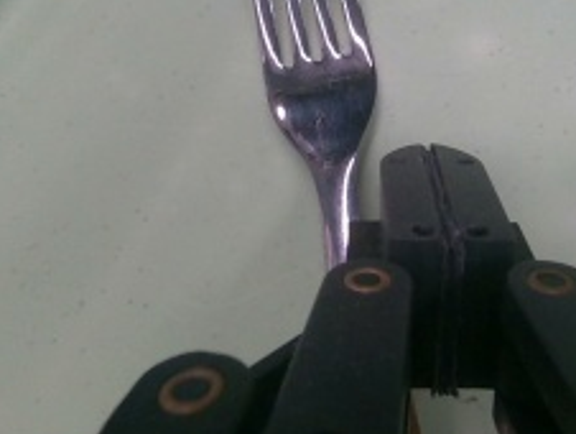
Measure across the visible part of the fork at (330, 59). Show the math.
True size ~ 2.4 cm
Edges: (263, 71), (371, 53)
Size in pixels = sqrt((371 - 263)**2 + (71 - 53)**2) = 109 px
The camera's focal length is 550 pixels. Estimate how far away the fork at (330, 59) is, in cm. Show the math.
Distance from the camera = focal length * true size / size in pixels = 550 * 2.4 / 109 = 12.1 cm
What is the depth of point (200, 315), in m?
0.111
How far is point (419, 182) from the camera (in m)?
0.088
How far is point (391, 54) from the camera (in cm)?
12.2
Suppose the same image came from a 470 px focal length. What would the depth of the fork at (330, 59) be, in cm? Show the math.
Distance from the camera = focal length * true size / size in pixels = 470 * 2.4 / 109 = 10.3 cm
